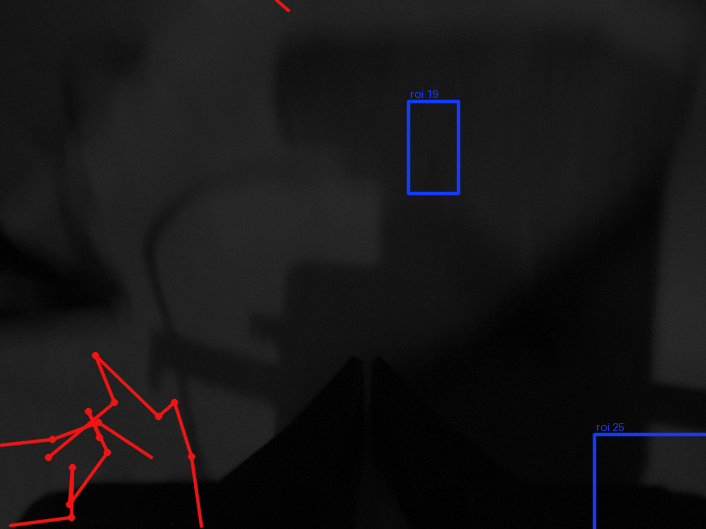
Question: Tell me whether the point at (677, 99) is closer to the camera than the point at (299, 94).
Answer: Yes

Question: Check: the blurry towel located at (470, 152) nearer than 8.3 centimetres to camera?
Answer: No

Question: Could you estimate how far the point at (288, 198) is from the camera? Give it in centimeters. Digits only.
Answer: 17.4

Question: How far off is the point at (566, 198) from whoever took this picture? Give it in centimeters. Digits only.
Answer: 14.4

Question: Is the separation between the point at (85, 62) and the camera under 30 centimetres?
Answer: Yes

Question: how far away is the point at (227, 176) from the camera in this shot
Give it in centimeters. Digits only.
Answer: 18.3

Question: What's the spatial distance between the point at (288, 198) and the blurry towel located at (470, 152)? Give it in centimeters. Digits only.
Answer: 5.9

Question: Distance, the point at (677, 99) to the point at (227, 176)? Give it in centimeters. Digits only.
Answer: 13.2

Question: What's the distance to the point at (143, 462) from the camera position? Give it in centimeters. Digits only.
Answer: 20.1

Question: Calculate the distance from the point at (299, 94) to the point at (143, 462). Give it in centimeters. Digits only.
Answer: 14.3

